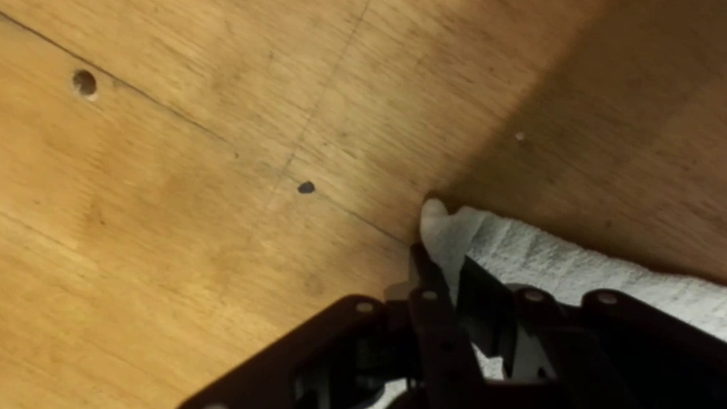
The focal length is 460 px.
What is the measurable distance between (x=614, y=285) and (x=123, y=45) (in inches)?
7.69

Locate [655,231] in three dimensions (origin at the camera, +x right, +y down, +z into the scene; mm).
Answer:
(102, 9, 163)

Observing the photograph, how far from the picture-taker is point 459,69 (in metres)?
0.154

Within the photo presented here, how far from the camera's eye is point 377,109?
16.3cm

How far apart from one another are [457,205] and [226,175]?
0.088 metres

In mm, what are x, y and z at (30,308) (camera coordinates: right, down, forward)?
(-153, 48, 211)

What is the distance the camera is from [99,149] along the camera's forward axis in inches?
7.13

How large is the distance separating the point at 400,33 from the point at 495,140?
0.157 feet

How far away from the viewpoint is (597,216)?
0.164 m

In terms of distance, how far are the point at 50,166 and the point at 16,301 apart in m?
0.072

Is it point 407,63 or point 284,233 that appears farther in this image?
point 284,233

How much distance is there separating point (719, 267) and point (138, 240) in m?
0.220

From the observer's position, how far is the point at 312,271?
0.186 meters

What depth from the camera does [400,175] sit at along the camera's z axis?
169mm

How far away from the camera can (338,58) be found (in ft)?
0.521

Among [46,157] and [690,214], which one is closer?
[690,214]

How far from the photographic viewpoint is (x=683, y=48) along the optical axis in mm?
143

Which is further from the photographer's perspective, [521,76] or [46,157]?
[46,157]

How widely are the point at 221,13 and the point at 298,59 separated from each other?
0.102 feet

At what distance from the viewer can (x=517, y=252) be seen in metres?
0.166

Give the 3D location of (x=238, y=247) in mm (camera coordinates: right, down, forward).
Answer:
(-51, 18, 187)
